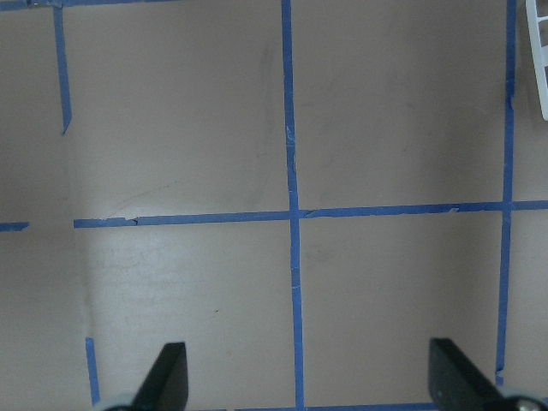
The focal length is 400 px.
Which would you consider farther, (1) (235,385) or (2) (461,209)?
(1) (235,385)

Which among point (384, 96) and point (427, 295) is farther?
point (427, 295)

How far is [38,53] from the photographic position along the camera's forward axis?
42.6 cm

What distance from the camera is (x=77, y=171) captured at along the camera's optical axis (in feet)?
1.453

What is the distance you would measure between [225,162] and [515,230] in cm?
33.7

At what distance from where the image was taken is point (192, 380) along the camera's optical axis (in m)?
0.474

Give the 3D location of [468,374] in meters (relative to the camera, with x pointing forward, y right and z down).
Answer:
(0.117, 0.057, 0.051)

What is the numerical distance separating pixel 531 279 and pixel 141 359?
1.527ft

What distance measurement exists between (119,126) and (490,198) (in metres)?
0.420

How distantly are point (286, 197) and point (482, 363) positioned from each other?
12.08 inches

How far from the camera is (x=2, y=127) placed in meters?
0.436

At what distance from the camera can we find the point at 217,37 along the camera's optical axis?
42.3 cm

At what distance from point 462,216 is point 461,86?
143 mm

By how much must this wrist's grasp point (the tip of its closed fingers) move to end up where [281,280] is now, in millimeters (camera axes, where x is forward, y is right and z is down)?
(298, -8, 30)

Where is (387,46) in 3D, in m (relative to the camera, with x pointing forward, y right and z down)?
(0.423, 0.116, -0.167)

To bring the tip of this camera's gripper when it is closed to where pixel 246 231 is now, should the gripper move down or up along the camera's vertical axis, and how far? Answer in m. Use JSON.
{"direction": "up", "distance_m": 0.027}

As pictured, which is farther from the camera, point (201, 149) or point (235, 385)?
point (235, 385)

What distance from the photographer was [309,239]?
0.451 m

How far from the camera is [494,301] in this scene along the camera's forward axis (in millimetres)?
459

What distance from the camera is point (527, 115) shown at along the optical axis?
0.431 metres

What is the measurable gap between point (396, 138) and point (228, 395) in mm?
360

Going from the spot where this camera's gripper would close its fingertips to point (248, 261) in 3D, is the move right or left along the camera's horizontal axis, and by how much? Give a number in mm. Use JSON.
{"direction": "left", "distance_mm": 46}

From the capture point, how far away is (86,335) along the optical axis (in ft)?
1.533

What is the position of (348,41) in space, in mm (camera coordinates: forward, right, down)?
(423, 75, -173)

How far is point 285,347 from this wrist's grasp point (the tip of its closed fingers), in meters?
0.328
